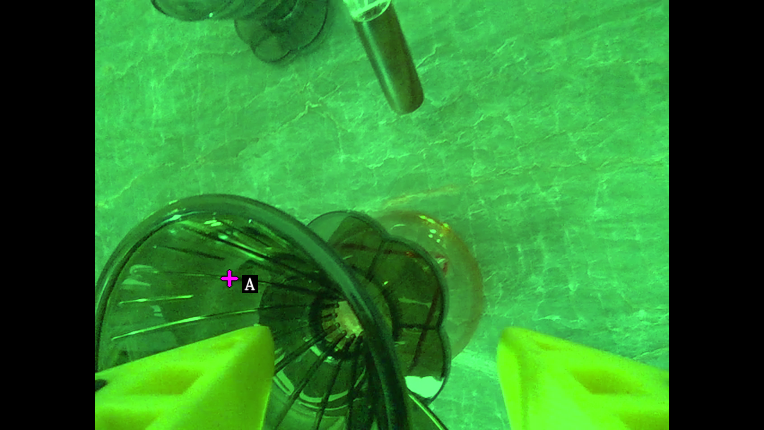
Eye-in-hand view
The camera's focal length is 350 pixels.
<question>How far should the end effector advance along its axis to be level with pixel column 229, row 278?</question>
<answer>Close to 3.8 cm.</answer>
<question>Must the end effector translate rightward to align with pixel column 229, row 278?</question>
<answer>No</answer>
